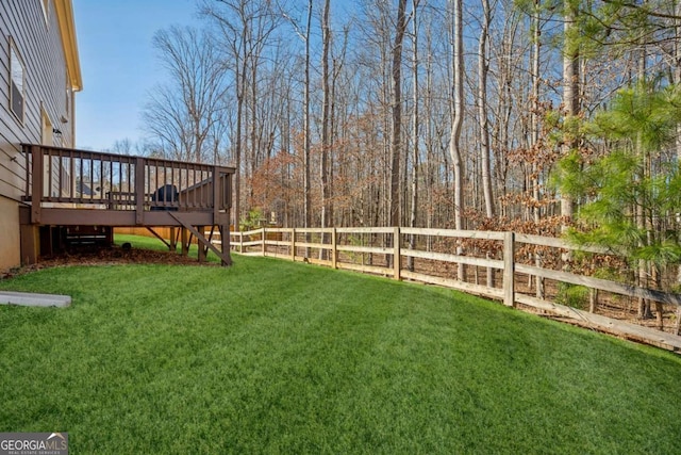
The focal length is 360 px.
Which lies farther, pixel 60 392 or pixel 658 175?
pixel 658 175

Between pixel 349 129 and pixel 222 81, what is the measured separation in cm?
1084

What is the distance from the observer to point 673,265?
2.98 metres

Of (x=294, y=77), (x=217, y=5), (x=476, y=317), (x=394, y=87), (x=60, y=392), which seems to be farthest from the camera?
(x=294, y=77)

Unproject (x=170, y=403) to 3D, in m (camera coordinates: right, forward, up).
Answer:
(-0.93, 1.96, -0.96)

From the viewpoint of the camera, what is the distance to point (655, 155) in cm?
325

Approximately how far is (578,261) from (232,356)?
3.91 meters

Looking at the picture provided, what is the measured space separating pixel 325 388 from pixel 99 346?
1.61 m

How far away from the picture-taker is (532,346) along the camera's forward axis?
10.5 ft

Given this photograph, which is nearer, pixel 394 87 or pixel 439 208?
pixel 394 87

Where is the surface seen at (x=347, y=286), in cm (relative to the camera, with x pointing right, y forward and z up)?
(10, 529, -86)

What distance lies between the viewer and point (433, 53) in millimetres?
12094

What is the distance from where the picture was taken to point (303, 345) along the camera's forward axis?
2.84 metres

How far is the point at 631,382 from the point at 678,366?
90cm

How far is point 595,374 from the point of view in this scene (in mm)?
2746

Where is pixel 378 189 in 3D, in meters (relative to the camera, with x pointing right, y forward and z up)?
(1.52, 14.45, 1.55)

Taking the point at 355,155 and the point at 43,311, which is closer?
the point at 43,311

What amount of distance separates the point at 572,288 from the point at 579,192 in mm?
1256

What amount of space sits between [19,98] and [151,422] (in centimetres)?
563

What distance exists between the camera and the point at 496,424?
6.63 ft

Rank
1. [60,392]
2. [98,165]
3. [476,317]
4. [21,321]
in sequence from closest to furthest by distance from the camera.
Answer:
[60,392] → [21,321] → [476,317] → [98,165]

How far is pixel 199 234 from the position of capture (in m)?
6.09

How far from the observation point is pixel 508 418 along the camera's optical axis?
6.85 ft
